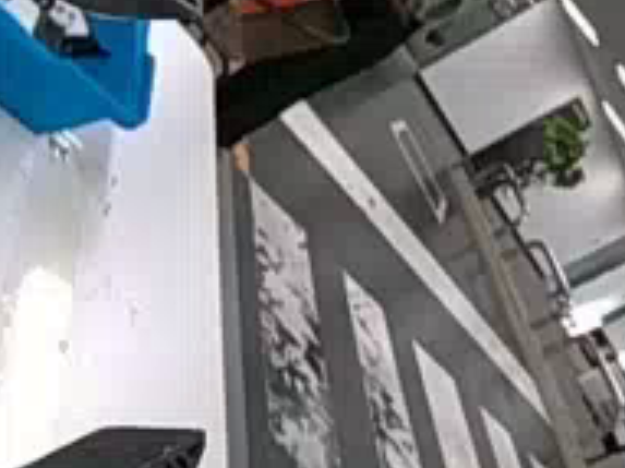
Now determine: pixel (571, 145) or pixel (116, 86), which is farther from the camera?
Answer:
Pixel (571, 145) is further away.
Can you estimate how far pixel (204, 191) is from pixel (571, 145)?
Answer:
Roughly 703 cm in a straight line.
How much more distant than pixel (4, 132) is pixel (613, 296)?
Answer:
The gap is 633 cm.
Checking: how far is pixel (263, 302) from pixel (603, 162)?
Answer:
I get 557 cm.
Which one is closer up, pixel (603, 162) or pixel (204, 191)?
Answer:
Should be pixel (204, 191).
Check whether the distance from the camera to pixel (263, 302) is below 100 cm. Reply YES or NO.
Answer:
NO
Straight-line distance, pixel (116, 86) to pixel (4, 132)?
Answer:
approx 10 cm
